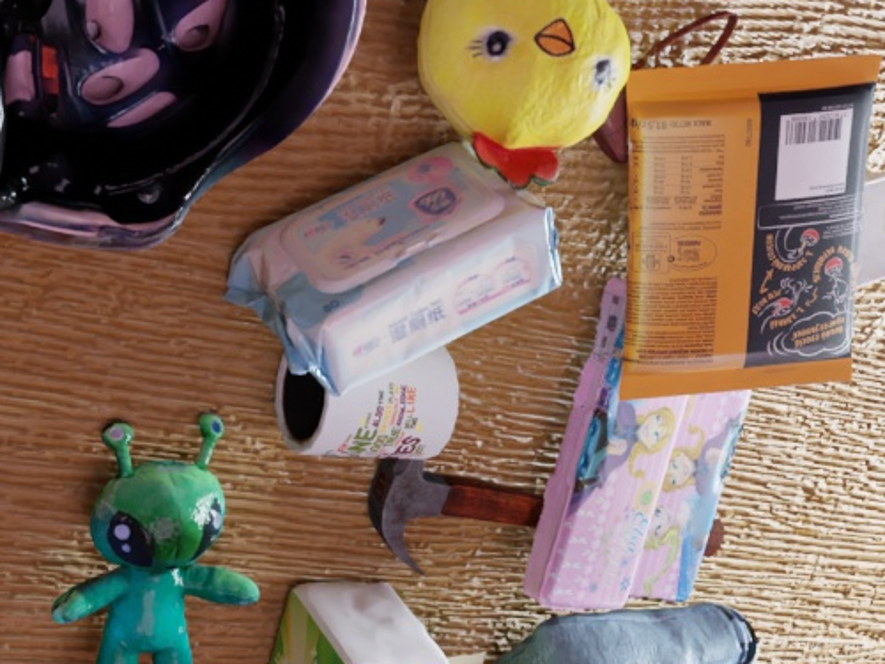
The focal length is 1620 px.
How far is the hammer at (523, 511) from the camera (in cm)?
114.4
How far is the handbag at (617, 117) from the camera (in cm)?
102.1
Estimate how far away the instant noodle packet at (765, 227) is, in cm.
103.5
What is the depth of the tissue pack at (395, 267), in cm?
94.2
